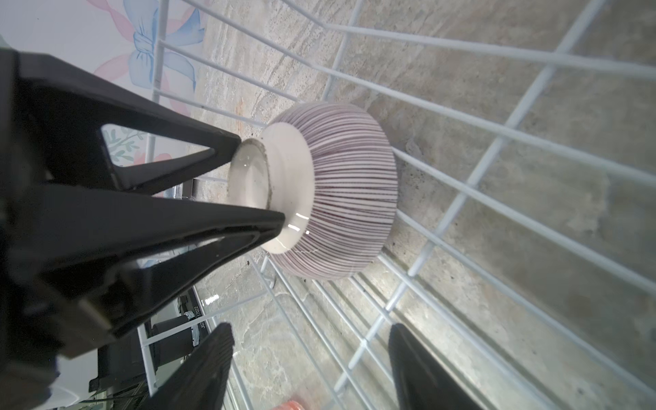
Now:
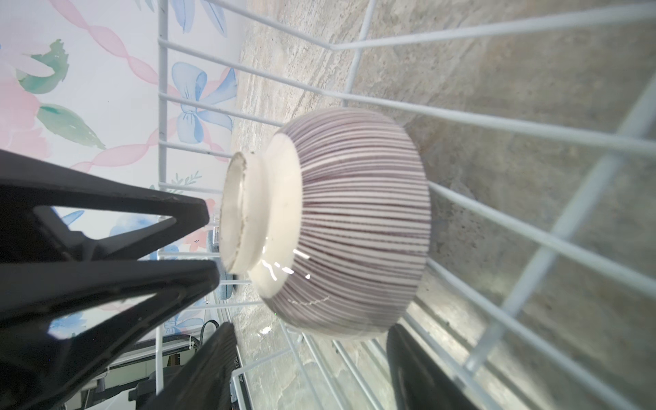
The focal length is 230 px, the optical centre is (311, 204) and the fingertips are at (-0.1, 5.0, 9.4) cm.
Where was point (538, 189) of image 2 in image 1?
[460, 149]
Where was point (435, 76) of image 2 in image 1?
[404, 56]
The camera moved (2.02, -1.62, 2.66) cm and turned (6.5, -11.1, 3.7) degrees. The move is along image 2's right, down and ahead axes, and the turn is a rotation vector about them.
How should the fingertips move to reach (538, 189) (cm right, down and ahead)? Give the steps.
Match in image 1: (460, 149)
Lens distortion: small, but non-square pixels can throw off triangulation
Depth ~ 8.2 cm
Right of the camera = (x - centre x) * depth / focal length = (538 - 311) * 8.2 / 230 = 8.1 cm
Down from the camera = (y - centre y) * depth / focal length = (189 - 204) * 8.2 / 230 = -0.5 cm
Offset = (right, down, depth) - fingertips = (8.1, -0.5, 8.2) - (-0.1, 5.0, 9.4) = (8.2, -5.5, -1.2) cm
Is that point where the fingertips would close? no
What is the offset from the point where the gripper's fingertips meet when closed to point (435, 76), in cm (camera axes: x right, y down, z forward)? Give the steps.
Match in image 1: (404, 56)
Lens distortion: small
Corrected for the turn = (404, 56) rotated by (-6.5, 11.1, -3.7) degrees = (442, 71)
Shift in x = 442 - 435 = 7 px, too small to triangulate
Depth ~ 11.4 cm
Right of the camera ~ 6.2 cm
Down from the camera ~ -6.0 cm
Offset = (right, down, depth) - fingertips = (6.2, -6.0, 11.4) - (-0.1, 5.0, 9.4) = (6.3, -11.0, 2.0) cm
Is that point where the fingertips would close? no
